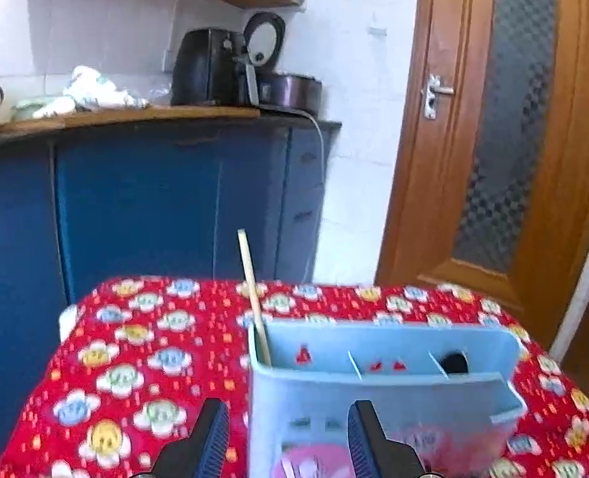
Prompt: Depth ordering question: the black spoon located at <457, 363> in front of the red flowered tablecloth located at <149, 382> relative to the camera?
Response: Yes

